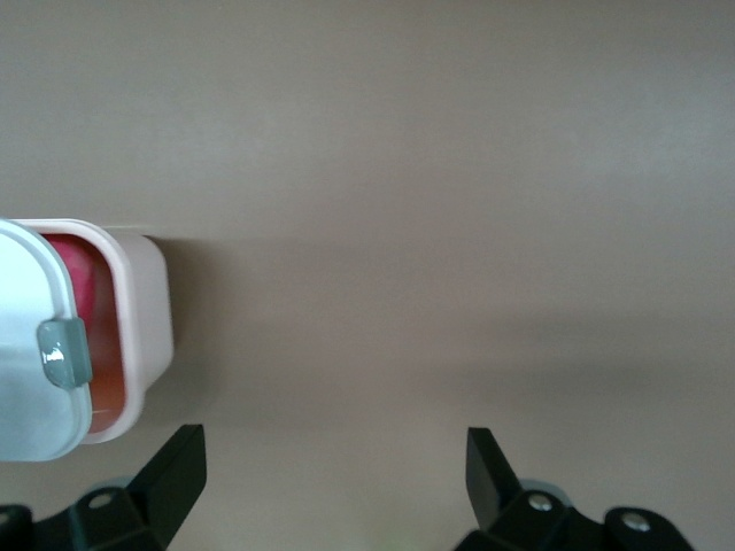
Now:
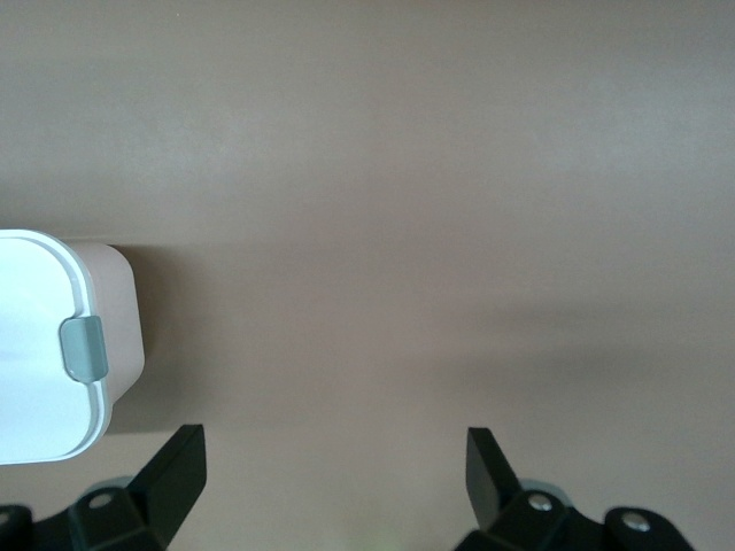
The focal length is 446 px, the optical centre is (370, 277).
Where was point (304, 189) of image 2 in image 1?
[339, 186]
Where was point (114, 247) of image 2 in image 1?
[151, 239]
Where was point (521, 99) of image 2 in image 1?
[565, 100]
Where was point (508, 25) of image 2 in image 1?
[554, 24]
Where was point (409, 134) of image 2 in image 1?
[448, 133]
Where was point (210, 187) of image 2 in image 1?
[245, 181]
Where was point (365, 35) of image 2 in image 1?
[407, 31]
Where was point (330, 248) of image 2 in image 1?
[362, 246]
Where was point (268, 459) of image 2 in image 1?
[291, 458]
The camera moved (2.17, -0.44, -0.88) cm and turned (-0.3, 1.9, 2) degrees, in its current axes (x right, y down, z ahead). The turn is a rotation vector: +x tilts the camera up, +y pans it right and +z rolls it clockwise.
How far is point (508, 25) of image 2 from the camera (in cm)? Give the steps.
Match in image 1: (554, 24)
Lens distortion: small
Corrected for the turn = (554, 24) rotated by (0.3, -1.9, -2) degrees = (529, 18)
Disparity in x = 529 - 508 = 21 px
Pixels from centre = 529 - 370 = 159 px
Depth = (focal length * move right - pixels from centre * move ahead) / disparity = (446 * 2.17 - 159 * (-0.88)) / 21 = (967.82 - (-139.92)) / 21 = 1107.74 / 21 = 52.7 cm
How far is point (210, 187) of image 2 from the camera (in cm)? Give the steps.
Match in image 1: (245, 181)
Lens distortion: small
Corrected for the turn = (245, 181) rotated by (0.3, -1.9, -2) degrees = (225, 182)
Disparity in x = 225 - 210 = 15 px
Pixels from centre = 225 - 370 = -145 px
Depth = (focal length * move right - pixels from centre * move ahead) / disparity = (446 * 2.17 - (-145) * (-0.88)) / 15 = (967.82 - 127.6) / 15 = 840.22 / 15 = 56.0 cm
